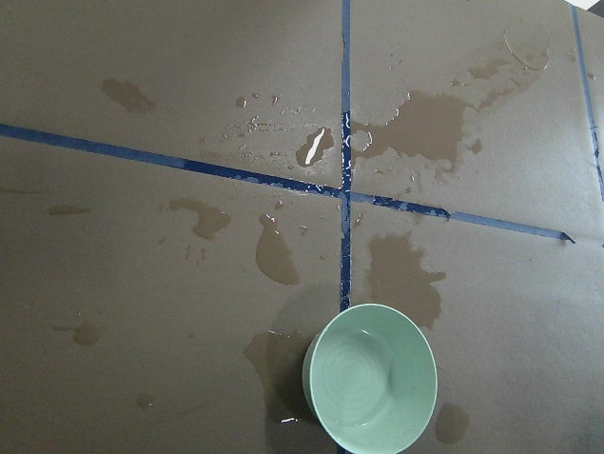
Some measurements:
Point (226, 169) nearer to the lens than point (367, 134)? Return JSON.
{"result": true}
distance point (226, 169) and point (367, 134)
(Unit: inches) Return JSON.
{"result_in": 6.5}
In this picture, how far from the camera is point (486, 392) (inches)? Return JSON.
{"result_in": 17.7}
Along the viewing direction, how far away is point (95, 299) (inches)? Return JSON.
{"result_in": 13.4}
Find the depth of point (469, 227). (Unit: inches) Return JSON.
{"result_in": 19.6}
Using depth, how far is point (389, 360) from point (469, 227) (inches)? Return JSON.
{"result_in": 7.3}
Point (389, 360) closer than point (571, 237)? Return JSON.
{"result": true}
